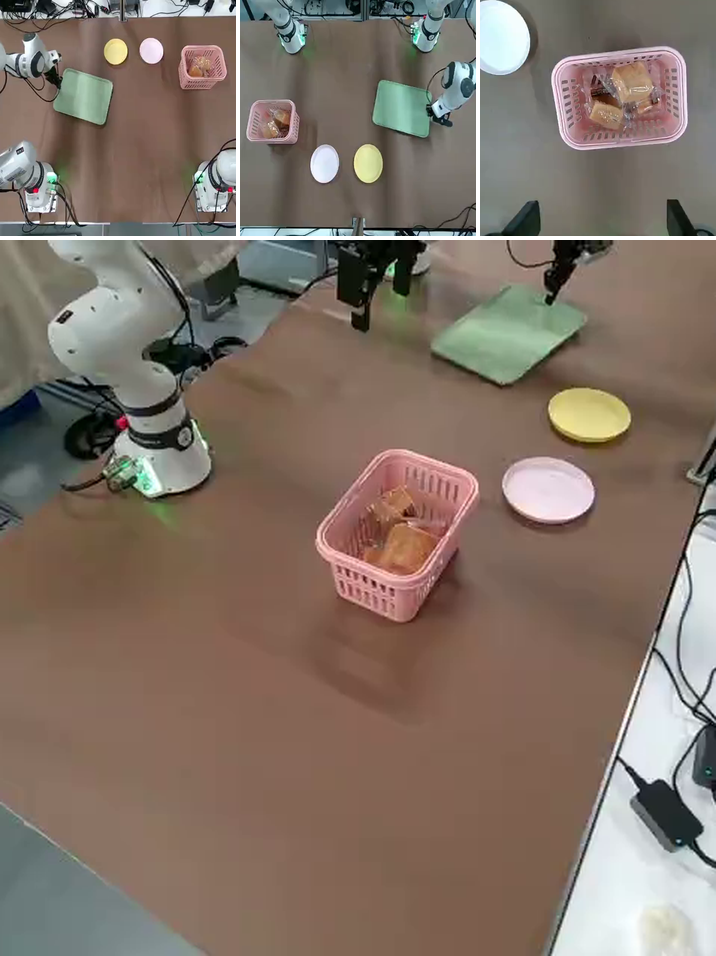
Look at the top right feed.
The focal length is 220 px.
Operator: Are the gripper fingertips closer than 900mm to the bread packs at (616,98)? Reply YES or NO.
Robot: YES
